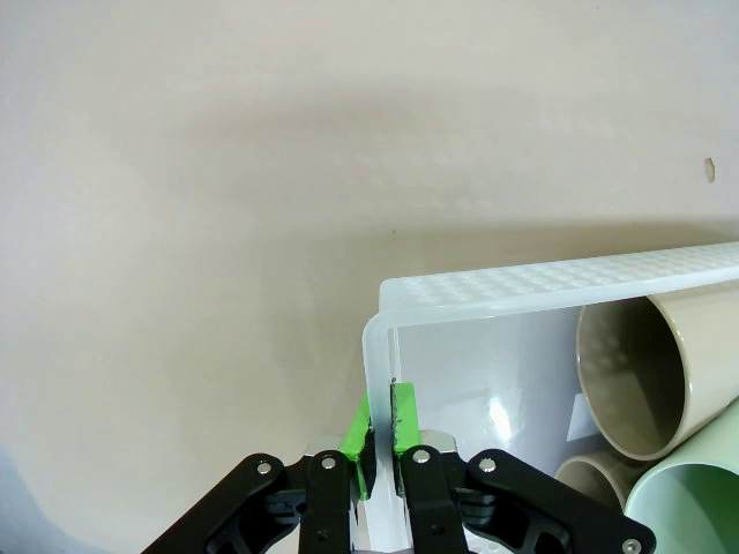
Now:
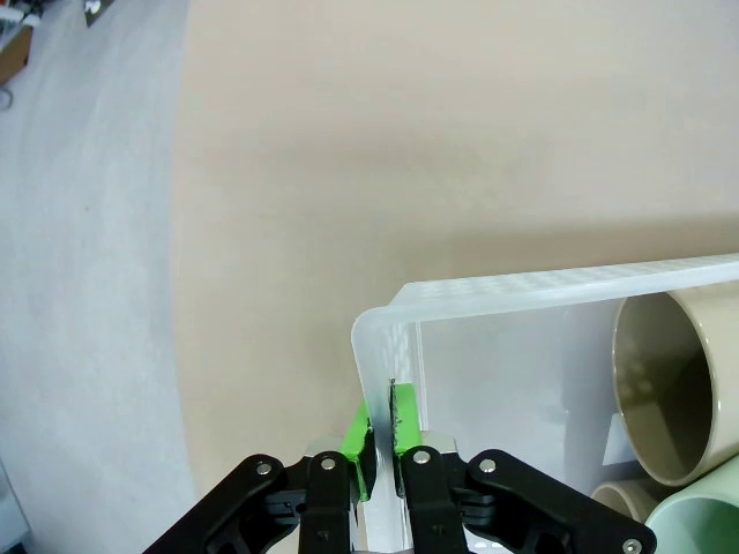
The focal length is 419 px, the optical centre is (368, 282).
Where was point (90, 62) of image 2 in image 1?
out of view
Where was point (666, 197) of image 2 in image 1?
[188, 69]
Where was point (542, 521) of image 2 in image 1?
on the gripper
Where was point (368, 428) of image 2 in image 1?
on the gripper
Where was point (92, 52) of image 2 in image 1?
out of view
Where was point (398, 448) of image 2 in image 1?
on the gripper
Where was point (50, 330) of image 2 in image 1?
out of view
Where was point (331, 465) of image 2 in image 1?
on the gripper
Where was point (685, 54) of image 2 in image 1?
out of view
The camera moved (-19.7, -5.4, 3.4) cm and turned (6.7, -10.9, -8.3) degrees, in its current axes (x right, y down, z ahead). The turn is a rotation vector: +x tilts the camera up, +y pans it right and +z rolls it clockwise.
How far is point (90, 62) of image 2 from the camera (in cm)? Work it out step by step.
Match in image 1: out of view, so can't triangulate
Depth by eye ≈ 123.9 cm
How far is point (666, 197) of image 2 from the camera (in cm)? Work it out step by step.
Match in image 1: (188, 69)
Lens distortion: too large to triangulate
Depth by eye ≈ 17.7 cm
